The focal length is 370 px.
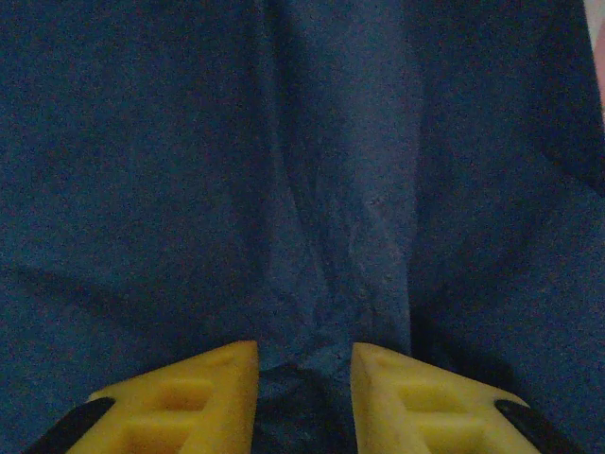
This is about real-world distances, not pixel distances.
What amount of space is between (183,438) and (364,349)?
43mm

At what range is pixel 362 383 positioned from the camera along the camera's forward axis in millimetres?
80

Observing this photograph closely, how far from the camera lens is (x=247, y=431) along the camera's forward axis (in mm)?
78

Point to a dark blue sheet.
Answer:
[302,171]

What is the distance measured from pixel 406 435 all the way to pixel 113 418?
0.05 metres

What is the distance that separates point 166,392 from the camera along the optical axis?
0.07 m

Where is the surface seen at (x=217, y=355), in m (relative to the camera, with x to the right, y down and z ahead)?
(-0.018, 0.028, 0.081)

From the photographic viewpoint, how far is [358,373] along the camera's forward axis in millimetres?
83

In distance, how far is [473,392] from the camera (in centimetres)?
6.7

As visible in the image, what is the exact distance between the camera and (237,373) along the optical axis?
7.4cm

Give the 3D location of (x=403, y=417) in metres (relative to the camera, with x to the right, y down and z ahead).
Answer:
(0.016, 0.031, 0.059)

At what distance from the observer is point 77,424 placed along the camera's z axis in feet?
0.19

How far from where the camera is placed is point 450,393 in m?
0.07
